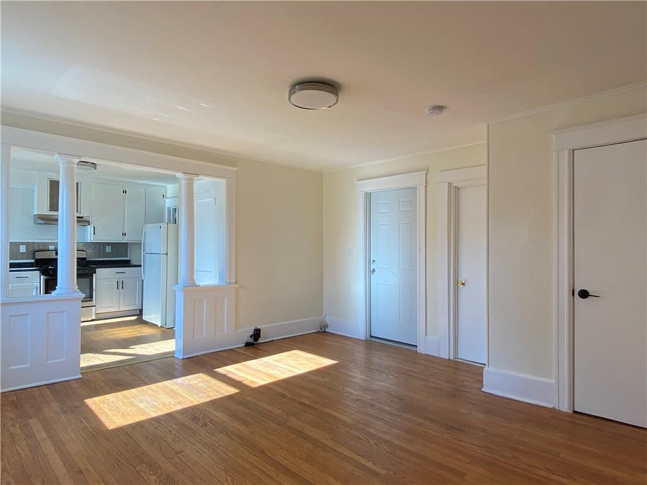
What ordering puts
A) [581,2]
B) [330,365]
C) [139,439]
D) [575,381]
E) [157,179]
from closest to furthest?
[581,2] < [139,439] < [575,381] < [330,365] < [157,179]

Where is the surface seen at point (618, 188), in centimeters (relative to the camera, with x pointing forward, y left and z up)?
(286, -216, 40)

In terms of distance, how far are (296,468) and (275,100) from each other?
2.57m

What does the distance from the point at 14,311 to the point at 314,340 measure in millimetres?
3321

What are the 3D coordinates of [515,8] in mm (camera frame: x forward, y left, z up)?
(1876, -925, 1126)

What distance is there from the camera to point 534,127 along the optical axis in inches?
129

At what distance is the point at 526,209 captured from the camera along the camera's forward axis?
329cm

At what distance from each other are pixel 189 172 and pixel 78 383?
7.99 feet

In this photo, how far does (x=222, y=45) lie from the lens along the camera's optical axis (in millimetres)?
2236

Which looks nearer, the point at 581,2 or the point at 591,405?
the point at 581,2

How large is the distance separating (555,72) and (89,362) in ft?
16.5

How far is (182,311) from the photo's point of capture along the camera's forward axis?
4469 millimetres

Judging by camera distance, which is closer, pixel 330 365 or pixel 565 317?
pixel 565 317

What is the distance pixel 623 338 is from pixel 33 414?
4.39 m

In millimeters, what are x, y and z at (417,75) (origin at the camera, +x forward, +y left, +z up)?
(2627, -636, 1126)

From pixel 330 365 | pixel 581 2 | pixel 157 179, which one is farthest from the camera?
pixel 157 179

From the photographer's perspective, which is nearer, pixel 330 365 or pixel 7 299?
pixel 7 299

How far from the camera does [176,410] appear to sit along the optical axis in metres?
3.03

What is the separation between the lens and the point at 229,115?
11.3 ft

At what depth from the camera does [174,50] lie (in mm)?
2299

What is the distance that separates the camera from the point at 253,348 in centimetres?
489

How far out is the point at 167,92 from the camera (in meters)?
2.92

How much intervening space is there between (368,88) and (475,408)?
262cm
